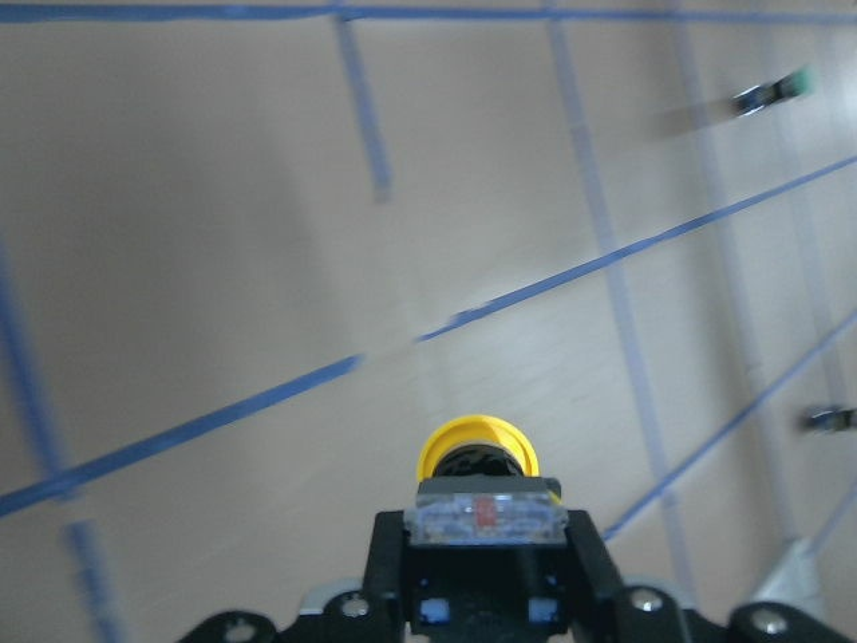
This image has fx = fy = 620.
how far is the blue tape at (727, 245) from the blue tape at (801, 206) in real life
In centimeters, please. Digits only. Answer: 25
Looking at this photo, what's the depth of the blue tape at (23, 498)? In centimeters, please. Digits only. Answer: 30
